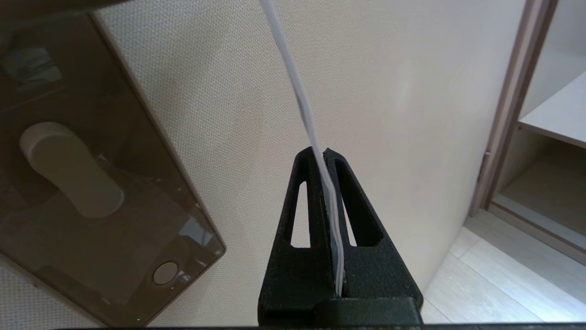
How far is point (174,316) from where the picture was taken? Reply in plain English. Point (174,316) lies at roughly 21.0 centimetres from the camera.
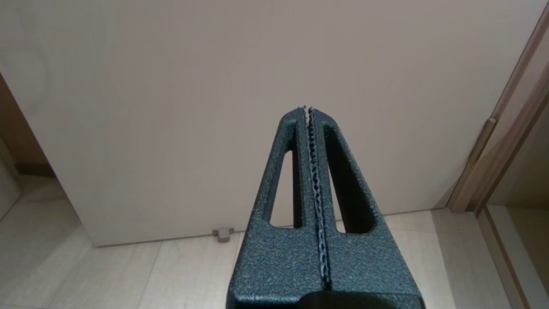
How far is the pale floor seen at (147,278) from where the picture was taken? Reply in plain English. The pale floor seen at (147,278) lies at roughly 80.2 centimetres from the camera.
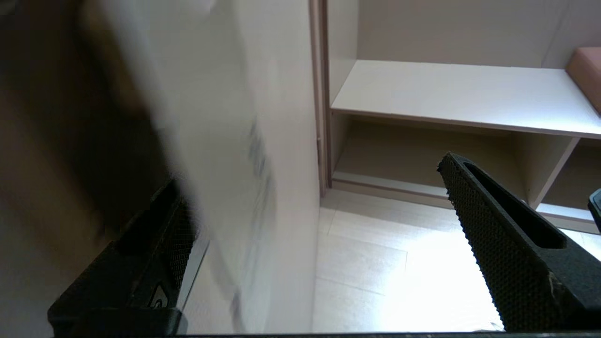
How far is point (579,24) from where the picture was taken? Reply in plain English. Point (579,24) lies at roughly 111.5 centimetres from the camera.
